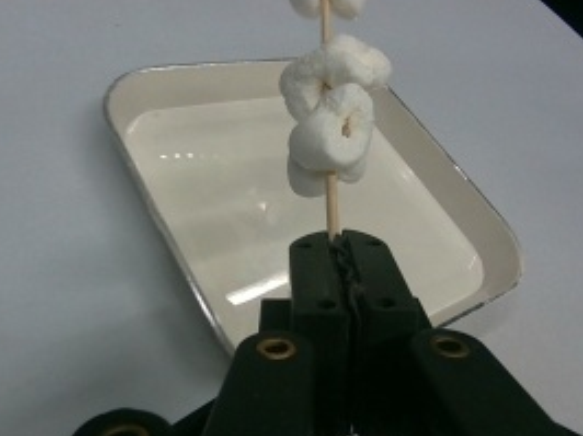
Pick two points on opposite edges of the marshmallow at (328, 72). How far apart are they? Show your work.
Real span ≈ 2.5 cm
Endpoints: (283, 92), (380, 51)
Span in the image = √((380 - 283)² + (92 - 51)²) = 105 px
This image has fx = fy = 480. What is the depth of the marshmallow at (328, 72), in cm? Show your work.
Depth = focal length · real span / span in the image = 480 · 2.5 / 105 = 11.4 cm
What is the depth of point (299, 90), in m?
0.113
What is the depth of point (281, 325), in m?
0.088
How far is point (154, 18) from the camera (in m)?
0.253
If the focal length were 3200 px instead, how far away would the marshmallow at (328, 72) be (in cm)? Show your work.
Depth = focal length · real span / span in the image = 3200 · 2.5 / 105 = 76.2 cm
